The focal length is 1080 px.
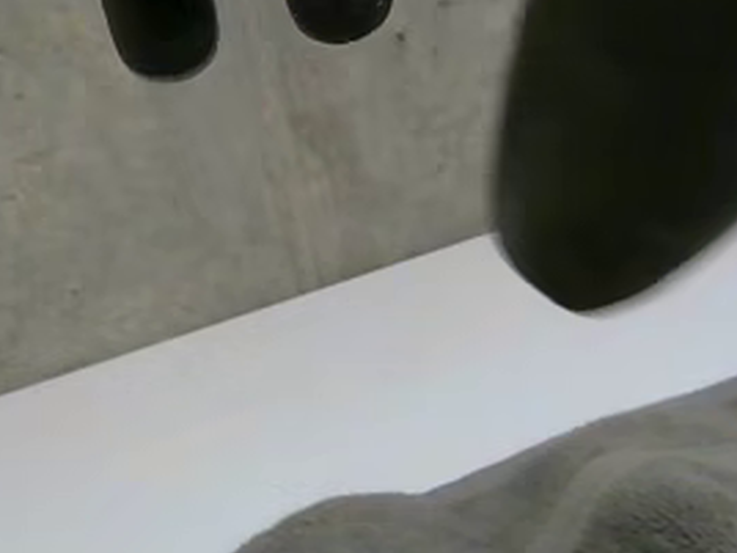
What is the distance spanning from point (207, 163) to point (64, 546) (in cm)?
27.9

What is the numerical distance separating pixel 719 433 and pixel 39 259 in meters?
0.419

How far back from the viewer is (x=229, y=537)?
49.5 centimetres

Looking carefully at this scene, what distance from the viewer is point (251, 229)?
724 millimetres

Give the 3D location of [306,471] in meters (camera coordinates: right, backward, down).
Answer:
(-0.031, -0.537, 0.095)

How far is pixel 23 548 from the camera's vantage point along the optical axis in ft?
1.687

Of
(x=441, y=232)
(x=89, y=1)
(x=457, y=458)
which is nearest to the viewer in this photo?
(x=457, y=458)

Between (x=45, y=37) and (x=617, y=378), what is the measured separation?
0.385m

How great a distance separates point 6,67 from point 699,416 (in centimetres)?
43.5

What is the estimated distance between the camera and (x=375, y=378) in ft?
2.023

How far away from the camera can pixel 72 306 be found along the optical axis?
68.9cm

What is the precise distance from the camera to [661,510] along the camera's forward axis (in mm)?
359

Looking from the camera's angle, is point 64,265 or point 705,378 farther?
point 64,265

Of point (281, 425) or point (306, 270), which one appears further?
point (306, 270)

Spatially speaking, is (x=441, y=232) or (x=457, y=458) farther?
(x=441, y=232)

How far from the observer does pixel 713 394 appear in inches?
19.19

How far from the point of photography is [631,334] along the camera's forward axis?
60.7cm

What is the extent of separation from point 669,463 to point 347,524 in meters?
0.116

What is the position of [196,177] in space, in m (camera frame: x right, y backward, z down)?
(-0.113, -0.700, -0.065)

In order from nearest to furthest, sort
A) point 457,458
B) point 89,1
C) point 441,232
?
point 457,458, point 89,1, point 441,232

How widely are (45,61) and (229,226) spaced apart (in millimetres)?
163

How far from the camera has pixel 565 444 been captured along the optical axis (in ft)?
1.500

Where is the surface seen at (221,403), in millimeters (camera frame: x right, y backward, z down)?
(-85, -621, 72)
